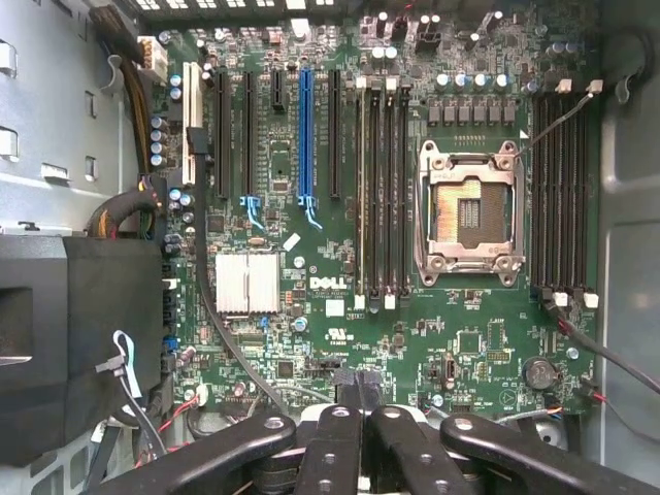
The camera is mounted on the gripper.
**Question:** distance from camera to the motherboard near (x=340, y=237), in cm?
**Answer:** 29.5 centimeters

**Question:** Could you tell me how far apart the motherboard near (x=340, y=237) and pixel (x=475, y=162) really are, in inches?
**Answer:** 4.3 inches

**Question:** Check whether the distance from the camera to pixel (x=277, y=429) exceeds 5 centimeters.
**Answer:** yes

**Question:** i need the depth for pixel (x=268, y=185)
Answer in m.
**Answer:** 0.297 meters

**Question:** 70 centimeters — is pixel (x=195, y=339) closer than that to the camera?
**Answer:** yes

